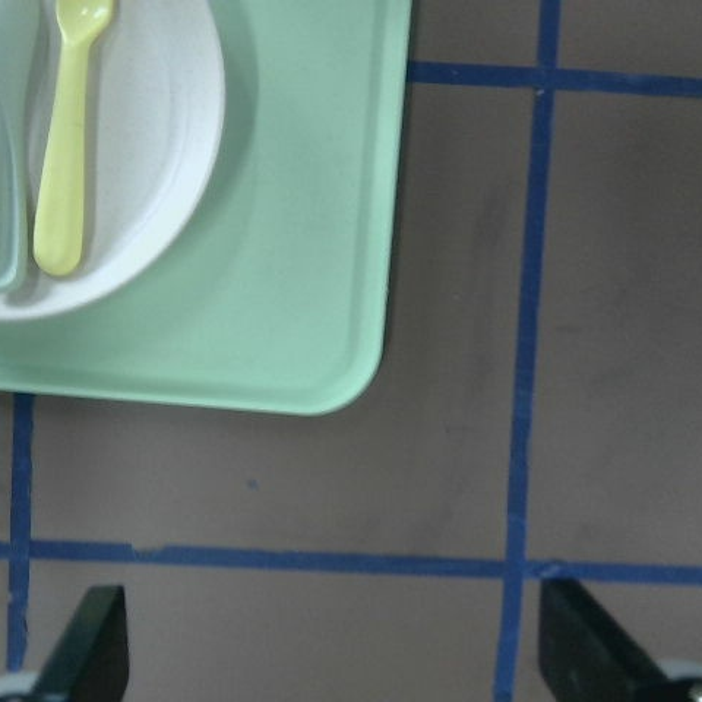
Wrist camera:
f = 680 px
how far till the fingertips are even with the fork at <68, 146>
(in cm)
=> 16 centimetres
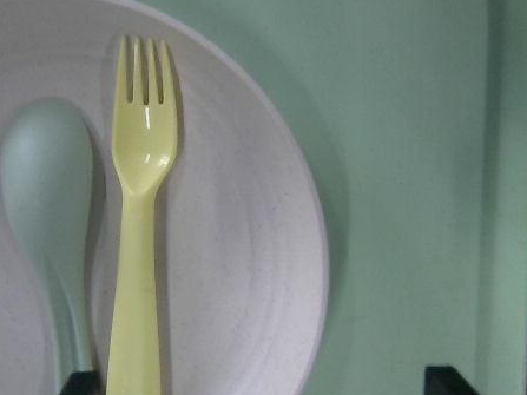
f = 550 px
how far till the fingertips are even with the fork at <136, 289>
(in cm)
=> 5 centimetres
